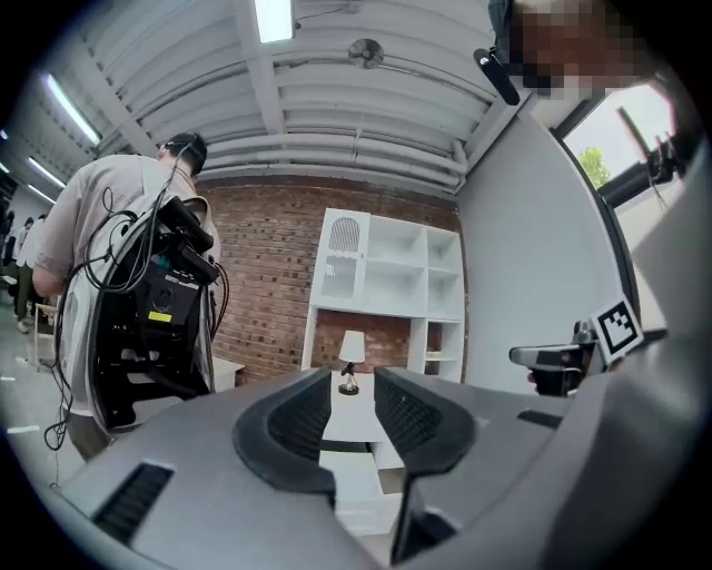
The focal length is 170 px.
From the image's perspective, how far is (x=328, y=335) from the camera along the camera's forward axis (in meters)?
1.222

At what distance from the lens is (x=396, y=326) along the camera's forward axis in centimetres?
127.9

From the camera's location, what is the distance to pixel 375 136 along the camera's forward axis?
138.5 cm

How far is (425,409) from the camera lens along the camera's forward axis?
0.066m

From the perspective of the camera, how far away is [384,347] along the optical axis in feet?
4.054

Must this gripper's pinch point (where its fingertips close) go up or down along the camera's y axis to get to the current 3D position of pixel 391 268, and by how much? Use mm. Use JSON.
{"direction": "up", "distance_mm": 164}

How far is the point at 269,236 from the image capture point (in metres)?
1.359

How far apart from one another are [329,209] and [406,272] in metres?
0.701

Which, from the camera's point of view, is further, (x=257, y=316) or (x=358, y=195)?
(x=358, y=195)

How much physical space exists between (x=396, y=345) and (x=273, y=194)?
1801 mm

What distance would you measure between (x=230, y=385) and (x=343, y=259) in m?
1.202

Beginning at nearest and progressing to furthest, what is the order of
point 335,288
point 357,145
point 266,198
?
point 335,288 < point 357,145 < point 266,198

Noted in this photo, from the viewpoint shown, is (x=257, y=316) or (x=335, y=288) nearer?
(x=335, y=288)

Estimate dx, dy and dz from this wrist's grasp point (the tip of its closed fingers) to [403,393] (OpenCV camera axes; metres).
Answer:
(0.019, 0.009, -0.026)

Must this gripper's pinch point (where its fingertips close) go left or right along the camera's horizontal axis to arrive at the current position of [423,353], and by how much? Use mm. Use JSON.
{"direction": "right", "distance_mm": 408}

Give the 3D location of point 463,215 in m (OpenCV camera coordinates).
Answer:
(1.167, -0.752, 1.572)

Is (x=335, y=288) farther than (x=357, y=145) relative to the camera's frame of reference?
No

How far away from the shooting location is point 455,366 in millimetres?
978

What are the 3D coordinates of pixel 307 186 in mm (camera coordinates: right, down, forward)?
(-481, -984, 1515)

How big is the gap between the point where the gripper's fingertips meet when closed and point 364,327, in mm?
1182

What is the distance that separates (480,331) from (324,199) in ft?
5.998

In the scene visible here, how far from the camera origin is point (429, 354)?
3.603ft

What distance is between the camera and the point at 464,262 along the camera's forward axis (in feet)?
4.907

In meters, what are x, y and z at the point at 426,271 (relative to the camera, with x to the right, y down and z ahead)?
(0.473, -0.090, 1.072)

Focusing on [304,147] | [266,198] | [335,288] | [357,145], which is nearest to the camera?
[335,288]

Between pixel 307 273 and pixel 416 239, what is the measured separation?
900 mm

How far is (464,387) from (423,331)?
103.4cm
